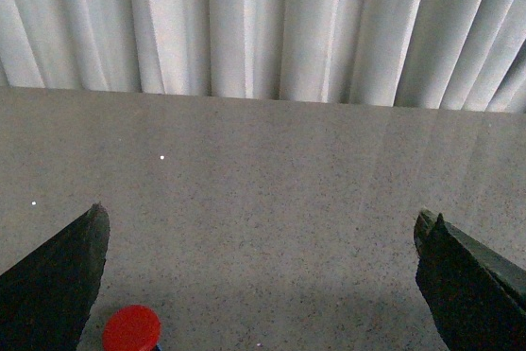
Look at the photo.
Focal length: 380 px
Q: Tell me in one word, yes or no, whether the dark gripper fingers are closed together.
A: No
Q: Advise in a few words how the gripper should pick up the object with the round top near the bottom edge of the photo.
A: Grip gently around its sides.
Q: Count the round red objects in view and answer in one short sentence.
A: There is one round red object.
Q: My fingers vs the red button at x=131, y=334: how far apart, left to right (m)? A rough figure will do.
A: Left: 0.07m
